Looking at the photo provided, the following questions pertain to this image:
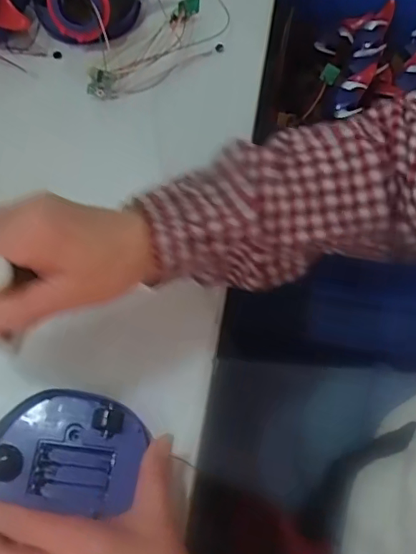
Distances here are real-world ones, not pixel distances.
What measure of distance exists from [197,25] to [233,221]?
33.8 centimetres

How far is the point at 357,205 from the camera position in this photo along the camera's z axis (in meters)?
0.357

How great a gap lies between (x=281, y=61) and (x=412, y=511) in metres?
0.677

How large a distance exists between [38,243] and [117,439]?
153mm

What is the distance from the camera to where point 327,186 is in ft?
1.159

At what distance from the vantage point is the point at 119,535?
0.990 ft

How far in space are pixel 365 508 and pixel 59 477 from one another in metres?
0.241

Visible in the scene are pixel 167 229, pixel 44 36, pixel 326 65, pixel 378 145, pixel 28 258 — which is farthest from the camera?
pixel 326 65

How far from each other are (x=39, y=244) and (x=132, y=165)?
315 mm

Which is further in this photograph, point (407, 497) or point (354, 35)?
point (354, 35)

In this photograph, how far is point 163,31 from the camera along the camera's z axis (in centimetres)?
56.7

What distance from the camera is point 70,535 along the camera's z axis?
30.0cm

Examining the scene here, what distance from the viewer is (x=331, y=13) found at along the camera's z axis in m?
0.804

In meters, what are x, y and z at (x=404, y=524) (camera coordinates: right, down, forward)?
(0.138, 0.174, 0.370)

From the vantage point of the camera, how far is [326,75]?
78.2 cm

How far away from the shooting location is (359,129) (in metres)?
0.368

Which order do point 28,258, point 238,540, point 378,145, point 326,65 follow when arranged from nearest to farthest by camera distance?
point 28,258
point 378,145
point 326,65
point 238,540

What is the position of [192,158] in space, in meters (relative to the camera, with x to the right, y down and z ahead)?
(-0.018, -0.131, 0.603)

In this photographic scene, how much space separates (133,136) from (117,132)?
0.017 m

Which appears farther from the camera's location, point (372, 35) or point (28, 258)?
point (372, 35)

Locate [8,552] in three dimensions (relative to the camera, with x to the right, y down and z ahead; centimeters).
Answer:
(-11.4, 15.8, 29.9)

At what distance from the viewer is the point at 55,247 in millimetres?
291

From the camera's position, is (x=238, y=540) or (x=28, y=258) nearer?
(x=28, y=258)
